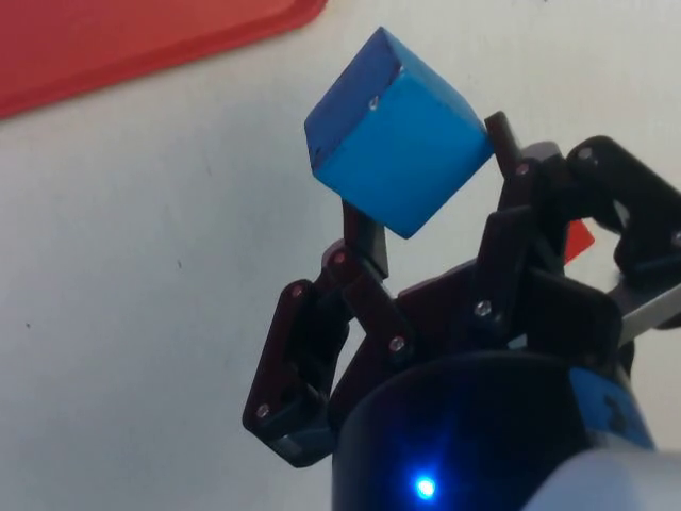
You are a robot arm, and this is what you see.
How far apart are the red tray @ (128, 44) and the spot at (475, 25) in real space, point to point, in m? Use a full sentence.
The segment joining the red tray @ (128, 44) and the spot at (475, 25) has a length of 0.210 meters.
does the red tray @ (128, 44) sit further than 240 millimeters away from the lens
Yes.
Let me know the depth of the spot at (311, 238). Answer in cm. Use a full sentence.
The spot at (311, 238) sits 45.0 centimeters from the camera.
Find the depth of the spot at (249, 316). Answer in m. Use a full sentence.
Along the camera's viewing axis, the spot at (249, 316) is 0.469 meters out.
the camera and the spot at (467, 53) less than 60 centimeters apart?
Yes.
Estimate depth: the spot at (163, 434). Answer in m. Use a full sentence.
In this image, the depth of the spot at (163, 434) is roughly 0.501 meters.
